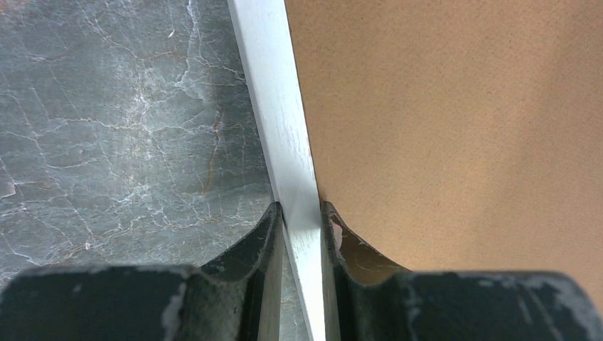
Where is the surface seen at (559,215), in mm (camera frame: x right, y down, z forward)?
(175, 30, 210)

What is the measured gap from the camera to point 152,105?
0.132m

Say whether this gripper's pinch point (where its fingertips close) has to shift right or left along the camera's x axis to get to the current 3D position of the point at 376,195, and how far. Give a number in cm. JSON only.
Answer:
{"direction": "right", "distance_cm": 3.9}

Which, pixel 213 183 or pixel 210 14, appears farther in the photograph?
pixel 213 183

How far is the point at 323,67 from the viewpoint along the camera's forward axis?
13.2 cm

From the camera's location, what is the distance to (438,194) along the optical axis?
6.90 inches

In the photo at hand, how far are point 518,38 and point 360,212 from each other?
0.119m

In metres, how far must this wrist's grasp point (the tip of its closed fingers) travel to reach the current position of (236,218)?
0.038

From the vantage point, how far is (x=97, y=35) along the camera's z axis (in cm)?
11.8

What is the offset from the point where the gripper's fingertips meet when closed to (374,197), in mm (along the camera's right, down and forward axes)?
(38, -5, 14)

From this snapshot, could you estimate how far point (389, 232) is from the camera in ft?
0.578

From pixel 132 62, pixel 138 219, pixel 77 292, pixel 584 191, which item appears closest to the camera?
pixel 77 292

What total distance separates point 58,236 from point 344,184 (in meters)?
0.136

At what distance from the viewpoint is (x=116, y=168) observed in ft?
0.449

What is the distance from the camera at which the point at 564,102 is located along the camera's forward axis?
6.88 inches

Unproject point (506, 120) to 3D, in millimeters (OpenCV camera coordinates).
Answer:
(111, -28, 169)

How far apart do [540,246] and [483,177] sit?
0.290 feet

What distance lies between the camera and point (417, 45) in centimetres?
13.9

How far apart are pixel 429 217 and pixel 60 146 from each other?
0.613 feet

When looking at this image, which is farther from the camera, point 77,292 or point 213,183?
point 213,183

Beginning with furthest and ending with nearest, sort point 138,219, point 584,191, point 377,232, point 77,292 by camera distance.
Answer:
point 584,191 > point 377,232 > point 138,219 > point 77,292

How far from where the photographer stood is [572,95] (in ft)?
0.574

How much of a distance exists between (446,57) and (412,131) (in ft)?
0.124

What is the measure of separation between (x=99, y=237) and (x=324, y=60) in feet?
0.437

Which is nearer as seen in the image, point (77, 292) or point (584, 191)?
point (77, 292)

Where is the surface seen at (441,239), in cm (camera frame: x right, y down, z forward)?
(8.4, 4.2, 18.9)

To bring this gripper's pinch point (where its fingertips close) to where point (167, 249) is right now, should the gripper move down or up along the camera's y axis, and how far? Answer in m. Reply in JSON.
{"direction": "down", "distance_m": 0.021}
